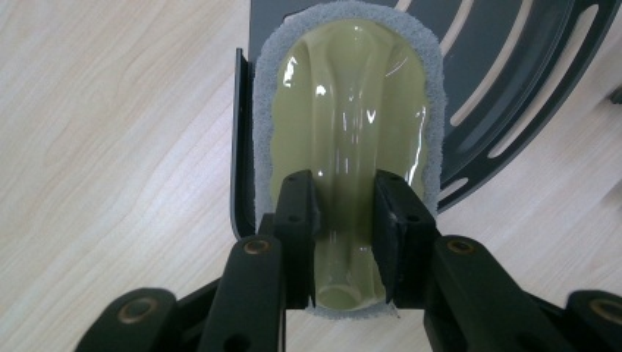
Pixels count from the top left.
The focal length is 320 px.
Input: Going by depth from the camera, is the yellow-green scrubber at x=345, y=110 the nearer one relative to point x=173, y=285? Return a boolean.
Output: true
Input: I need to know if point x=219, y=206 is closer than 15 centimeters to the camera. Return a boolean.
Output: false
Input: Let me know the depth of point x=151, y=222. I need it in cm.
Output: Point x=151, y=222 sits about 23.0 centimeters away.
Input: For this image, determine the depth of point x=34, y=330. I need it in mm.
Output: I'd say 238 millimeters.
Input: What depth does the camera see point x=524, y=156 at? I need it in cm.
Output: The depth is 23.3 centimeters.
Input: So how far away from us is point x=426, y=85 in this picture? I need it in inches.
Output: The camera is 4.6 inches from point x=426, y=85.
